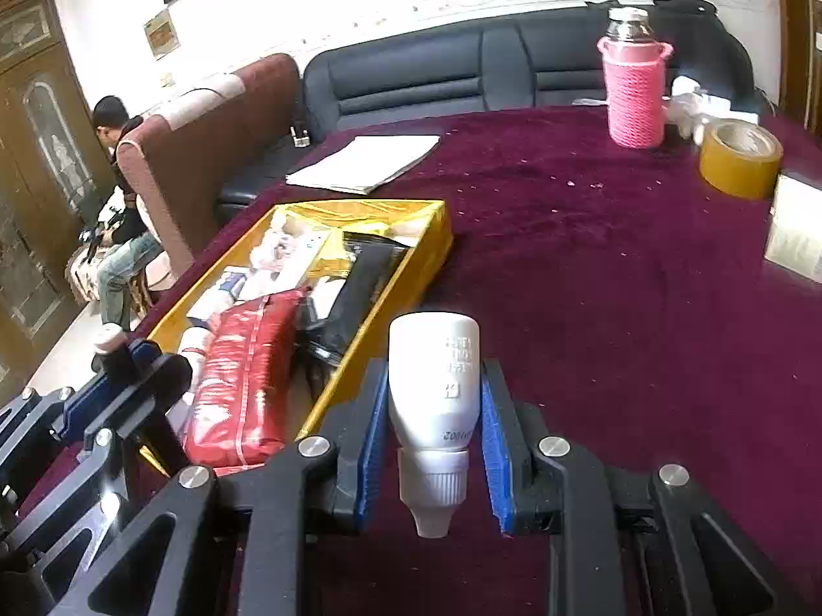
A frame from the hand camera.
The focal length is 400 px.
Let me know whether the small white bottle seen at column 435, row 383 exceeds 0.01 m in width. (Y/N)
Y.
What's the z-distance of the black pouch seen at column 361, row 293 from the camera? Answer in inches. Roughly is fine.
Approx. 11 in.
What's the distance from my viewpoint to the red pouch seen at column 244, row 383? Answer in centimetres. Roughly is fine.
Approx. 22 cm.
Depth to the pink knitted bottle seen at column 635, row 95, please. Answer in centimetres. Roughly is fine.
Approx. 40 cm.
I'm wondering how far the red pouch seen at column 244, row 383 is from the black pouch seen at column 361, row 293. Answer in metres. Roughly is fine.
Approx. 0.11 m.
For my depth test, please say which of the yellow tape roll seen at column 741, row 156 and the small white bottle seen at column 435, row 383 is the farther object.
The yellow tape roll.
